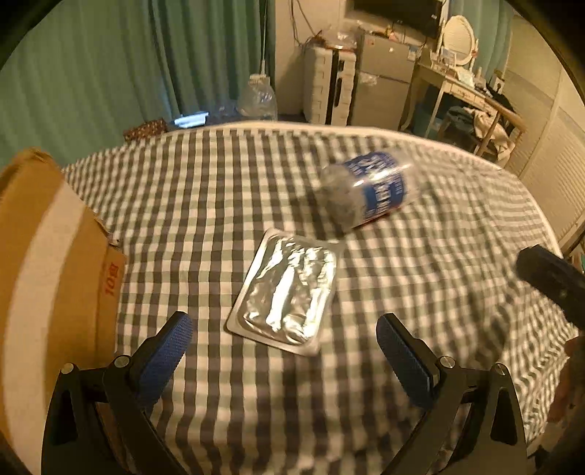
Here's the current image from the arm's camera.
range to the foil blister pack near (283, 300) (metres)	0.163
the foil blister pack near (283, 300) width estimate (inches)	2.7
